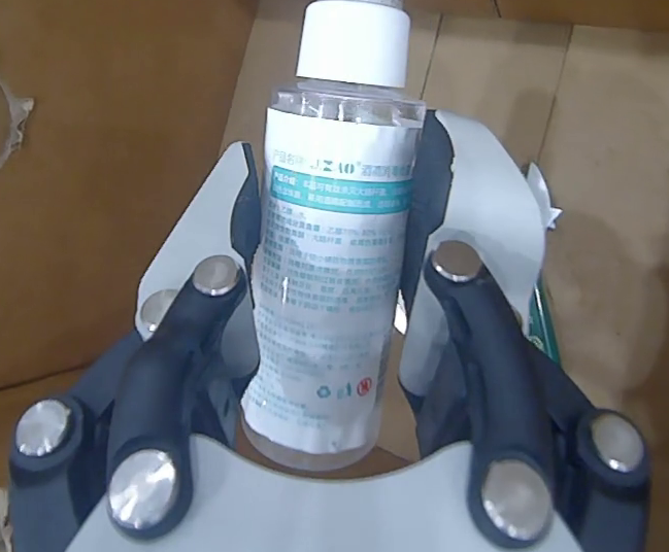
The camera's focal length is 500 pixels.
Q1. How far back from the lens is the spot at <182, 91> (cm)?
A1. 24.5cm

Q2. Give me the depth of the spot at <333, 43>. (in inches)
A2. 4.1in

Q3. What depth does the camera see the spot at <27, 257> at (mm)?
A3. 212mm

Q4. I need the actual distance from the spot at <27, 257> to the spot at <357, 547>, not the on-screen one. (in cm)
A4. 20.4cm

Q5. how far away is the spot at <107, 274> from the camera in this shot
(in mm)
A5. 251mm

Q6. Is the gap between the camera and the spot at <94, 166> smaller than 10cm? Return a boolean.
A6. False

